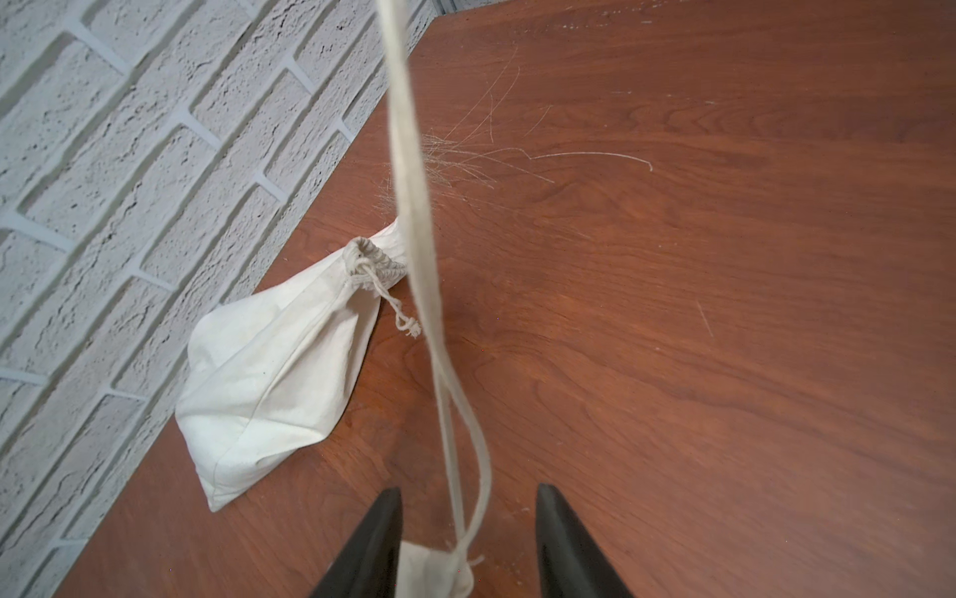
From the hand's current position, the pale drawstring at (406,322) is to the left.
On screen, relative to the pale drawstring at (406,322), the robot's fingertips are lower.
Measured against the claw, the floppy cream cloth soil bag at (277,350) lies left.
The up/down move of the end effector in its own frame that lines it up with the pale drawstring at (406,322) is 67 mm down.
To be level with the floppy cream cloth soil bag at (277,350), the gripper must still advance 145 mm.
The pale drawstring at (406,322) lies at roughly 319 mm from the camera.
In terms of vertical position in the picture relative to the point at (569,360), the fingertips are further down.
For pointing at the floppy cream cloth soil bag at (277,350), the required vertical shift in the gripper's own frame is down.
